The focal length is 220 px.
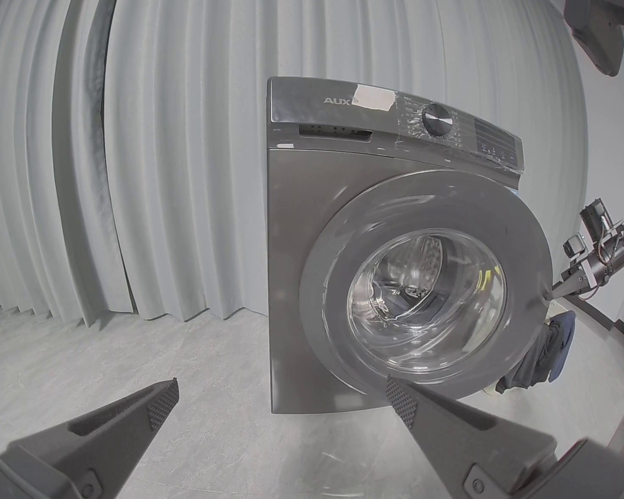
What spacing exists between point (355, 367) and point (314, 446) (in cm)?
28.6

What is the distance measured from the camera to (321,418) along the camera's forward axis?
1.889ft

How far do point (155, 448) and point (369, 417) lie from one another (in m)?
0.657

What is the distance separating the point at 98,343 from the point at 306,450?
3.330 feet

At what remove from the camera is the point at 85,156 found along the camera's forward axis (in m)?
0.591

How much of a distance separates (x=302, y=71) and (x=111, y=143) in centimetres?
80.7

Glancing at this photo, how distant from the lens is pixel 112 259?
2.565 ft

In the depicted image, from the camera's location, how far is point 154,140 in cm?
67.7

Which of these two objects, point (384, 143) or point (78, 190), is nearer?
point (384, 143)

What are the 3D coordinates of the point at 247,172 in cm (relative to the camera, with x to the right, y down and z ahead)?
(-24.8, -30.9, 83.7)

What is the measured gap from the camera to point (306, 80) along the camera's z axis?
31.2 cm

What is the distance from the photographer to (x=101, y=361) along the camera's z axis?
59.3cm

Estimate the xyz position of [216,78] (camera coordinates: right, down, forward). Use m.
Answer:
(-0.343, -0.679, 0.696)

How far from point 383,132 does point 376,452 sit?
0.773 metres

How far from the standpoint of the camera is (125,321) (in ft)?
2.834

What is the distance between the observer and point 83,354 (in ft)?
1.933

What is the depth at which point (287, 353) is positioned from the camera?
1.552ft

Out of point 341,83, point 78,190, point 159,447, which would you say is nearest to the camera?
point 341,83

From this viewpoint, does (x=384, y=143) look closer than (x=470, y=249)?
Yes

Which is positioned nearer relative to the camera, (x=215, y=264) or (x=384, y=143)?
(x=384, y=143)

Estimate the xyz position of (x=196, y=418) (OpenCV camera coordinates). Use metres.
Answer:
(-0.340, 0.520, 0.502)

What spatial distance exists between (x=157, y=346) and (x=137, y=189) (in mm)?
696

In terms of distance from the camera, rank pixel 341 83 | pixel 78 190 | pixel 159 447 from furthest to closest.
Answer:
pixel 78 190, pixel 159 447, pixel 341 83
